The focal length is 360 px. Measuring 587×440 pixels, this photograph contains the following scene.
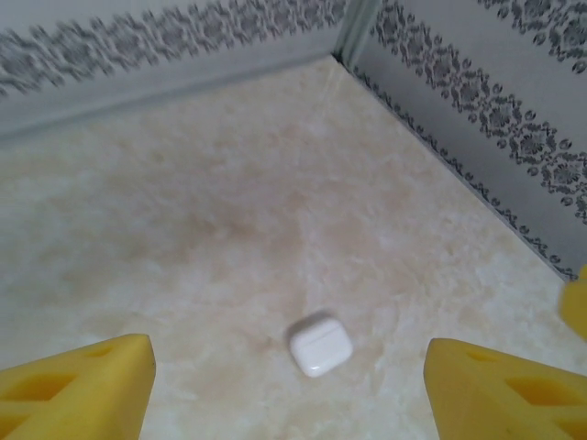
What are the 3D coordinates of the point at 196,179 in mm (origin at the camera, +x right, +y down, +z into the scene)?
(-110, -53, 440)

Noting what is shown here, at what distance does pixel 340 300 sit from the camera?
39.6cm

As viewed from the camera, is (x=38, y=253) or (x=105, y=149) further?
(x=105, y=149)

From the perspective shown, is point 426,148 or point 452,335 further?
point 426,148

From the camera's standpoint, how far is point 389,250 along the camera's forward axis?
0.446 m

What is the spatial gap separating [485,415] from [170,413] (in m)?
0.305

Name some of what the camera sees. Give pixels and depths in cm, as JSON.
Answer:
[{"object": "white case", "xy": [320, 345], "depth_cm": 34.5}]

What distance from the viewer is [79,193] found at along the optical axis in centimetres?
39.6

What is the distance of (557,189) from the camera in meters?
0.503

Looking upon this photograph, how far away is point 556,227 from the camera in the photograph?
524mm

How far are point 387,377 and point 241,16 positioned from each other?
19.58 inches

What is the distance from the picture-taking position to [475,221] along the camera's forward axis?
503mm

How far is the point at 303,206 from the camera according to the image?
1.487 feet

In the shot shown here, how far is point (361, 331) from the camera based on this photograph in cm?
38.3

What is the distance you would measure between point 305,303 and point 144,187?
8.97 inches

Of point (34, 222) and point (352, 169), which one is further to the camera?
point (352, 169)

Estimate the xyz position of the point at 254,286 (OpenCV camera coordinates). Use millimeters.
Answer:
(-35, 67, 384)

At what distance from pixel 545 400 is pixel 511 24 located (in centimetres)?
55.4
